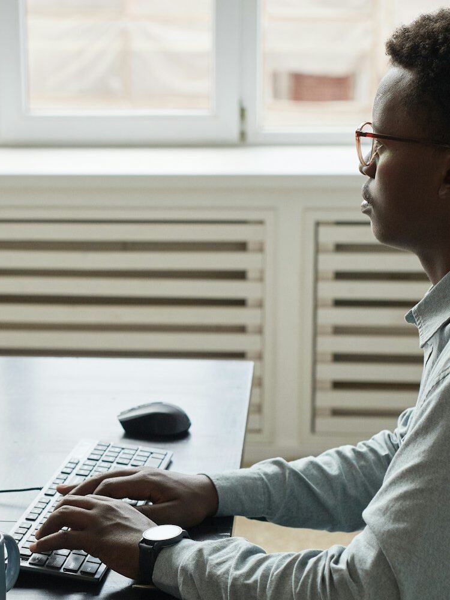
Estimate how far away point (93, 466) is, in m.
1.39
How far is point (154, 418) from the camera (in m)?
1.63
